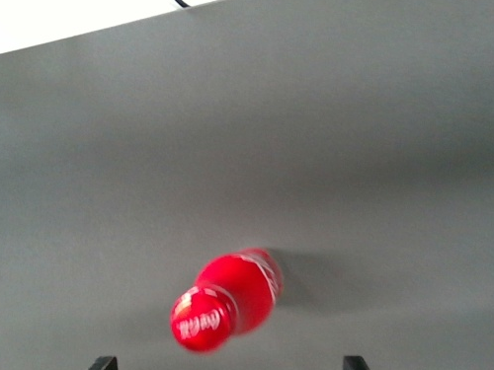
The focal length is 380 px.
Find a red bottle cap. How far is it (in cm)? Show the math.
Pixel: (203, 313)
Opposite edges: (197, 351), (207, 287)
Apparent span = √((207 − 197)² + (351 − 287)²) = 65 px
Physical span ≈ 2.8 cm
Depth = focal length × physical span ÷ apparent span = 380 × 2.8 ÷ 65 = 16.4 cm
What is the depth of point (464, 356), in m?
0.325
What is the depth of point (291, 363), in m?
0.345
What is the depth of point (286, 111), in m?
0.348
